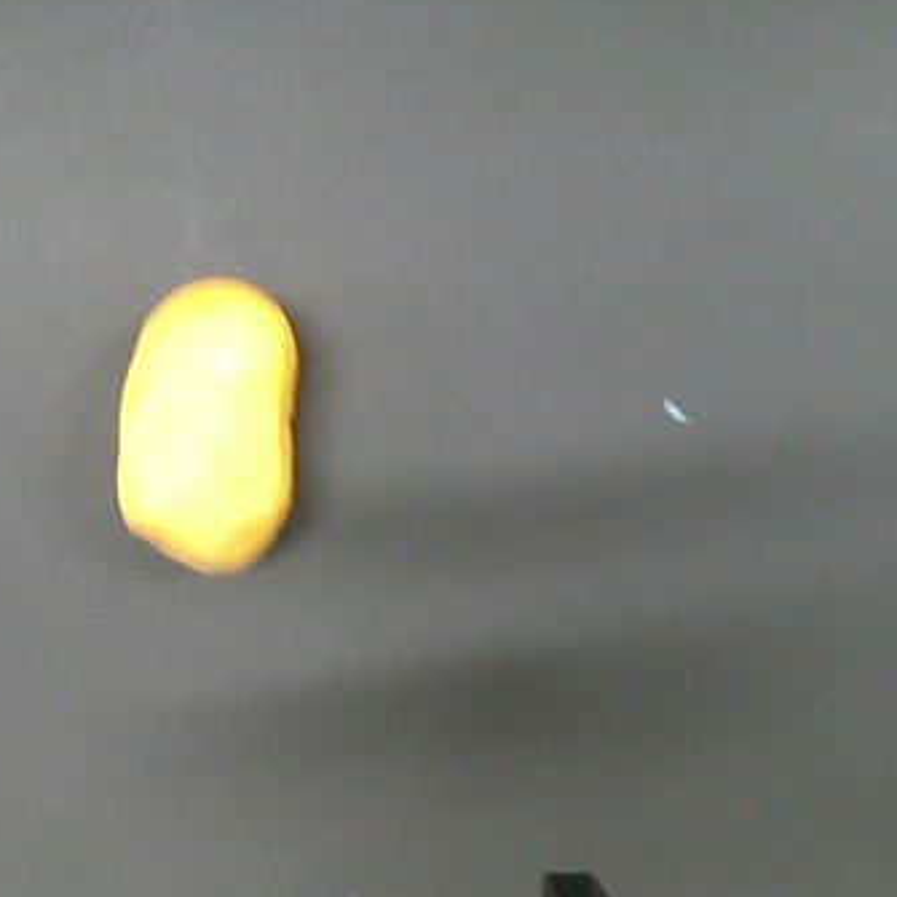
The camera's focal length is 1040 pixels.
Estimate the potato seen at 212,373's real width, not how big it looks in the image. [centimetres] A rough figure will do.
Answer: Roughly 5 cm.
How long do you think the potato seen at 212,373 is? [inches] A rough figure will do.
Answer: Roughly 4 in.
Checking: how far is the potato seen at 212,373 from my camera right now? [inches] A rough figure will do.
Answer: Roughly 12 in.
